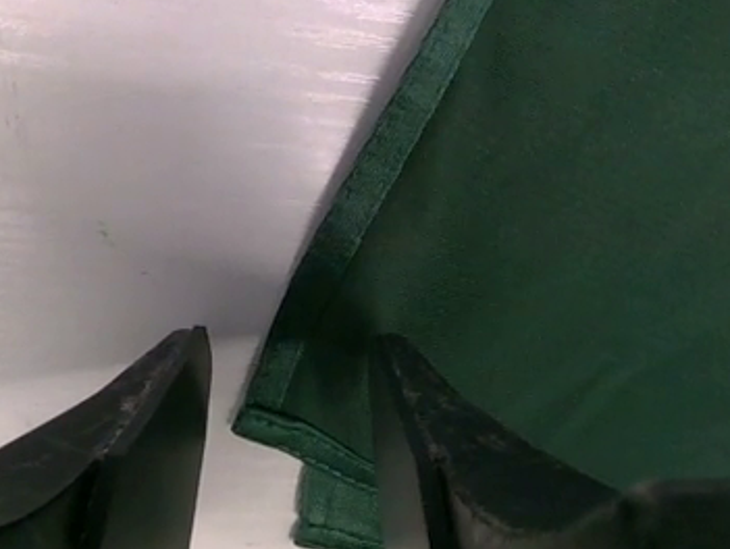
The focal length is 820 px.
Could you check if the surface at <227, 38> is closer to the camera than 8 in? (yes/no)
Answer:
Yes.
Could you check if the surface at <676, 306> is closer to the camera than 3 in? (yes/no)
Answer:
No.
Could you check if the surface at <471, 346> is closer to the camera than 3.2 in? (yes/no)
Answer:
No.
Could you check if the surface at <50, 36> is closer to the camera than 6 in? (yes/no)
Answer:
Yes.
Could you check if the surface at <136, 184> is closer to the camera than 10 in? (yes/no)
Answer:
Yes.
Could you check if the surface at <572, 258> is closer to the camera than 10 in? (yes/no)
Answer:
Yes.
